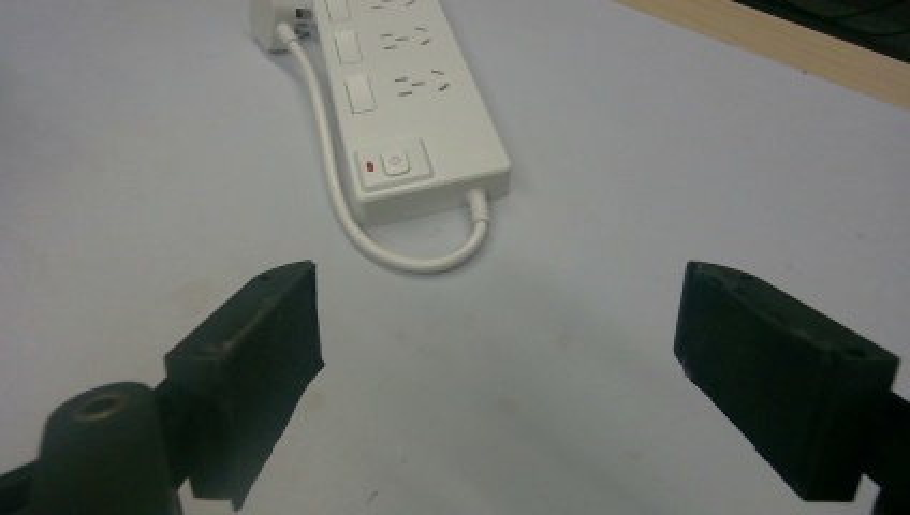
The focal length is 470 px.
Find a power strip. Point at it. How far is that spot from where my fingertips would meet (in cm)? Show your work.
Where the fingertips would meet: at (490, 292), depth: about 11.2 cm
Power strip: at (421, 144), depth: about 25.5 cm
Ahead = object depth - fingertip depth = 25.5 - 11.2 = 14.3 cm
Right of the fingertips: about -2.6 cm
Down from the fingertips: about -7.0 cm
Total distance = sqrt(ahead^2 + right^2 + down^2) = sqrt(14.3^2 + (-2.6)^2 + (-7.0)^2) = 16.1 cm
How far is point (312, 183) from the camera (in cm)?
27.4
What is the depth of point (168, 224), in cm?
26.0
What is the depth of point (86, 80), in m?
0.315
